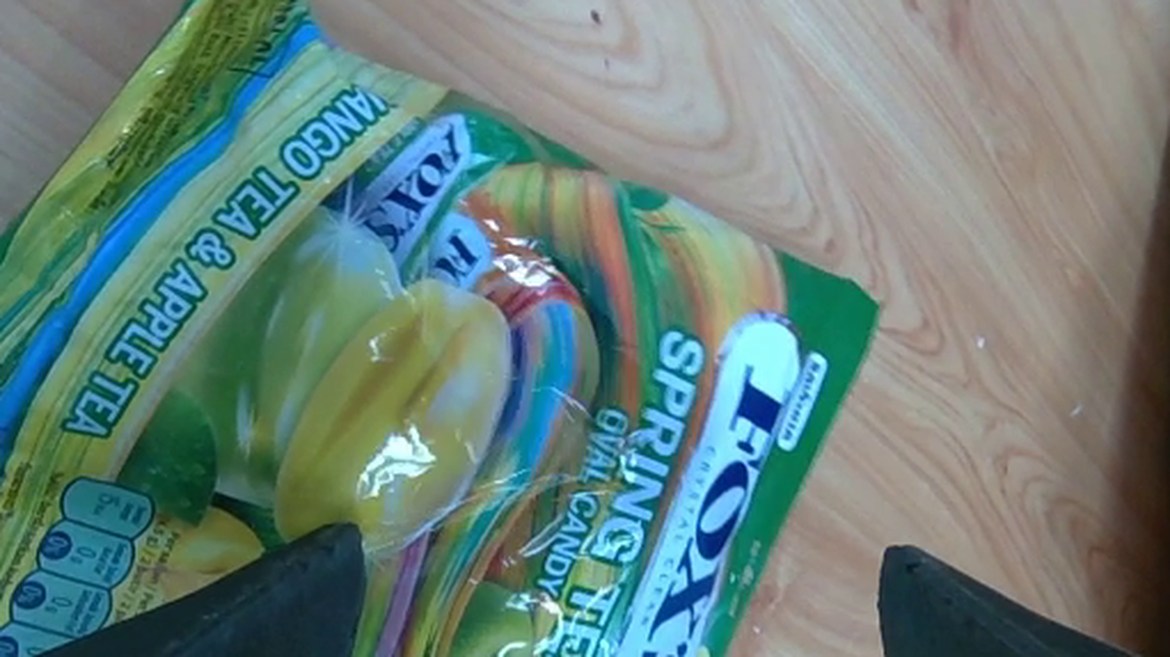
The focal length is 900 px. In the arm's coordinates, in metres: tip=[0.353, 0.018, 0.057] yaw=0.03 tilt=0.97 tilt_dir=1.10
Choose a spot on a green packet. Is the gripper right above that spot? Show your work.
Green packet: pixel (312, 294)
Going straight down, the gripper lands at: (550, 537)
Offset right in the picture ≈ -0.044 m
Offset up in the picture ≈ 0.042 m
Picture right, in the arm's axes = (cos(yaw), sin(yaw)) = (cos(0.03), sin(0.03)) = (1.000, 0.030)
Picture up, in the arm's axes = (-sin(yaw), cos(yaw)) = (-0.030, 1.000)
Move = offset right · picture right + offset up · picture up = -0.044 · (1.000, 0.030) + 0.042 · (-0.030, 1.000) = (-0.045, 0.041) m
Goal = tip + move = (0.353, 0.018) + (-0.045, 0.041) = (0.308, 0.059) m
Distance to move = √((-0.045)² + 0.041²) = 0.061 m
Lined up (within 0.02 m)? 0.061 ≥ 0.02, so no
